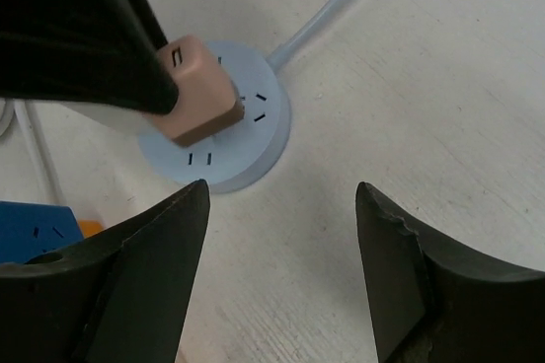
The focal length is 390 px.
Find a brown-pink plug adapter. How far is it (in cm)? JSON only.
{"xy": [208, 108], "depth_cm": 18.3}
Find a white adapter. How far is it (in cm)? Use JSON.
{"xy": [232, 158], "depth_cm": 24.1}
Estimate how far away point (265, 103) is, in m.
0.24
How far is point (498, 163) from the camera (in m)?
0.23
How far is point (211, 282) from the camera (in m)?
0.25
